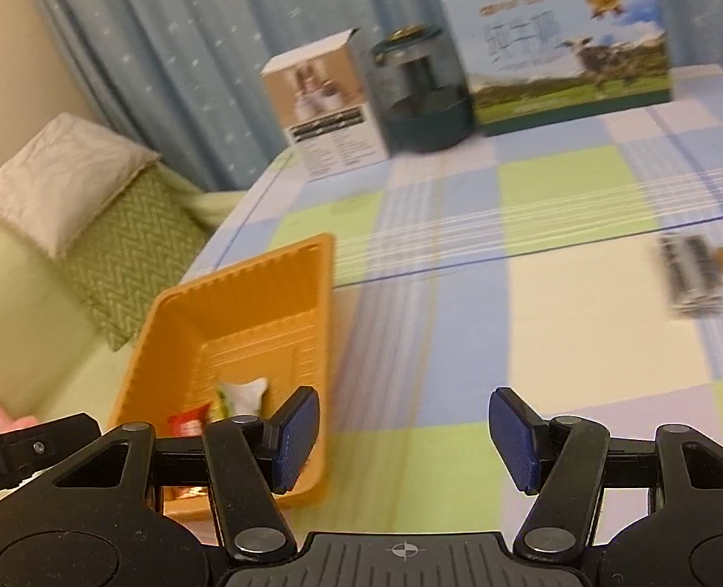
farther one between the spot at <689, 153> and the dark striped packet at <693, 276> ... The spot at <689, 153>
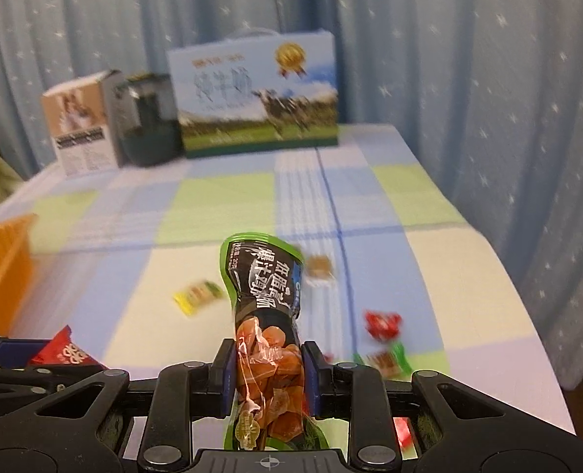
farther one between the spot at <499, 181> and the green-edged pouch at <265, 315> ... The spot at <499, 181>
